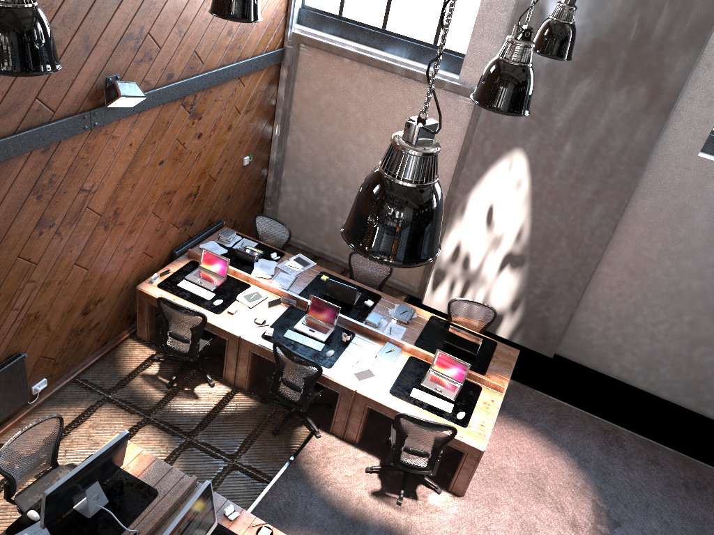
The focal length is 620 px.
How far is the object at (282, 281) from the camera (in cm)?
749.2
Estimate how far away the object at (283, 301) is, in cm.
709.8
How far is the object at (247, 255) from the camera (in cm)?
777.0
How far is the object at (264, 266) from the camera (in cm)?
765.3
